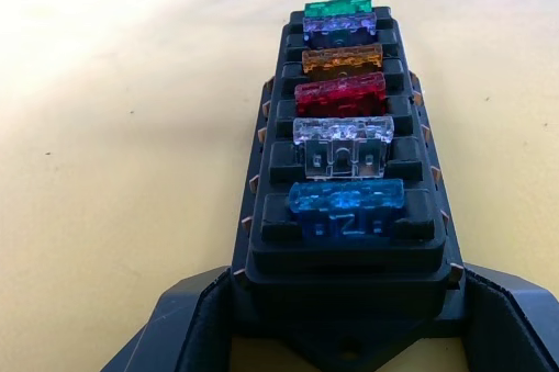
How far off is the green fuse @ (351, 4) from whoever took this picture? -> 14.2 cm
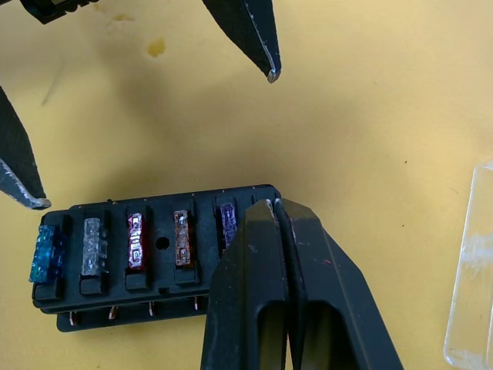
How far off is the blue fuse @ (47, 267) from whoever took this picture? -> 10.4 cm
